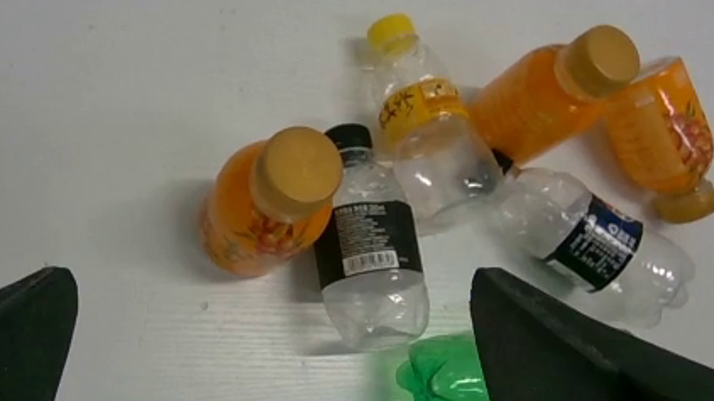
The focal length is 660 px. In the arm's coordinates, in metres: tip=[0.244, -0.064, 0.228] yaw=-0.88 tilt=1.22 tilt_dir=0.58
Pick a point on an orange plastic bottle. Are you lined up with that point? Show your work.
Orange plastic bottle: pixel (655, 119)
Spot straight below the gripper: (162, 365)
Offset right in the image: about 0.319 m
Offset up in the image: about 0.168 m
Image right, in the arm's axes = (cos(yaw), sin(yaw)) = (cos(-0.88), sin(-0.88)) = (0.637, -0.771)
Image up, in the arm's axes = (-sin(yaw), cos(yaw)) = (0.771, 0.637)
Move = offset right * image right + offset up * image up = 0.319 * (0.637, -0.771) + 0.168 * (0.771, 0.637) = (0.333, -0.139) m
Goal = tip + move = (0.244, -0.064) + (0.333, -0.139) = (0.577, -0.203) m
Distance to move = sqrt(0.333^2 + (-0.139)^2) = 0.361 m
Lined up (within 0.02 m)? 0.361 >= 0.02, so no
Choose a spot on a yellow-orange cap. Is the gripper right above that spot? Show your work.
Yellow-orange cap: pixel (603, 63)
Spot straight below the gripper: (162, 365)
Offset right in the image: about 0.225 m
Offset up in the image: about 0.163 m
Image right, in the arm's axes = (cos(yaw), sin(yaw)) = (cos(-0.88), sin(-0.88)) = (0.637, -0.771)
Image up, in the arm's axes = (-sin(yaw), cos(yaw)) = (0.771, 0.637)
Move = offset right * image right + offset up * image up = 0.225 * (0.637, -0.771) + 0.163 * (0.771, 0.637) = (0.269, -0.070) m
Goal = tip + move = (0.244, -0.064) + (0.269, -0.070) = (0.513, -0.134) m
Distance to move = sqrt(0.269^2 + (-0.070)^2) = 0.278 m
Lined up (within 0.02 m)? 0.278 >= 0.02, so no
